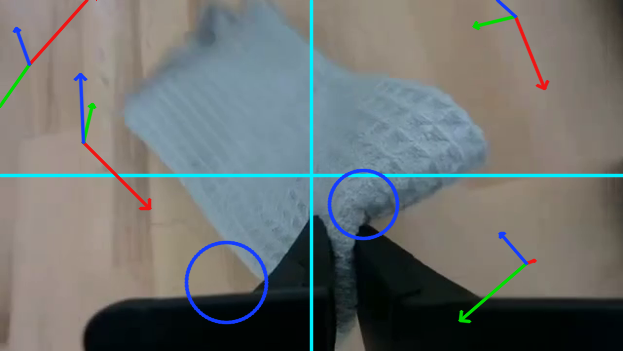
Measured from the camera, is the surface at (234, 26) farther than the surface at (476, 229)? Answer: Yes.
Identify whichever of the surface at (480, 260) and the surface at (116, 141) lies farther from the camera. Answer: The surface at (116, 141) lies farther out.
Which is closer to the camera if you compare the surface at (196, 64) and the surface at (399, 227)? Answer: the surface at (399, 227)
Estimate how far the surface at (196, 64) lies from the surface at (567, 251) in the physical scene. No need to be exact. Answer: Estimated: 23 cm.
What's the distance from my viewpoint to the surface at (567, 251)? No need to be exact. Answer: 15 cm from the camera.
